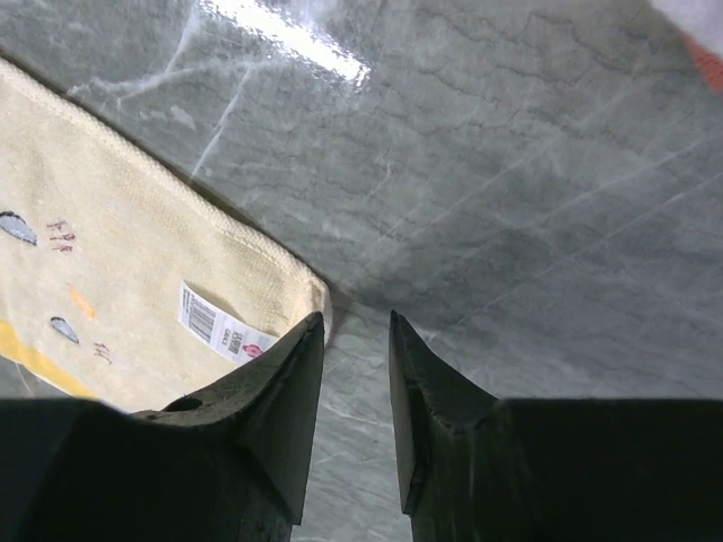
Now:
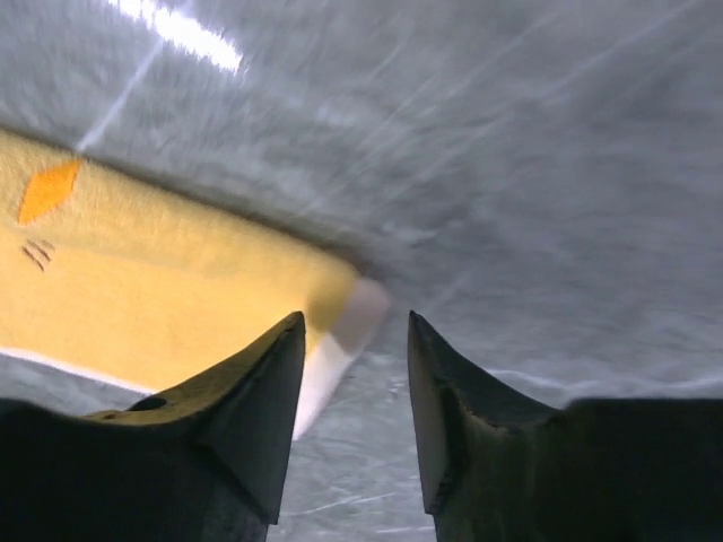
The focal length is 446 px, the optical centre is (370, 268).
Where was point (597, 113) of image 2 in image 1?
[587, 245]
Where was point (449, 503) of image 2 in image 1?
on the gripper
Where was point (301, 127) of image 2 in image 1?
[309, 236]
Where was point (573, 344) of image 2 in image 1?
hidden
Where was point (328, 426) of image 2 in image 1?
[360, 478]
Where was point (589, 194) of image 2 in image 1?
[590, 318]
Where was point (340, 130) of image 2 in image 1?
[342, 242]
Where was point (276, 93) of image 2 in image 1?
[286, 209]
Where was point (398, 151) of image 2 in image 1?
[394, 263]
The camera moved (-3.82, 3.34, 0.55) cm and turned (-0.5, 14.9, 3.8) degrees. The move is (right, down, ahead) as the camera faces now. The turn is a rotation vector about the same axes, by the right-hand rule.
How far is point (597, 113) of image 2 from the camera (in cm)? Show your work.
Match in image 1: (587, 245)
Lens distortion: small
Corrected for the turn = (587, 245) rotated by (0.5, -14.9, -3.8) degrees = (455, 234)
Shift in x = 455 - 597 = -142 px
Pixels from centre = 455 - 370 = 85 px
Depth = (focal length * move right - pixels from centre * move ahead) / shift = (446 * (-3.82) - 85 * 0.55) / (-142) = (-1703.72 - 46.75) / (-142) = -1750.47 / (-142) = 12.3 cm
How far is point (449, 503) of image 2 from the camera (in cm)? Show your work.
Match in image 1: it moves with the camera, so can't triangulate
Estimated depth ~ 7.2 cm
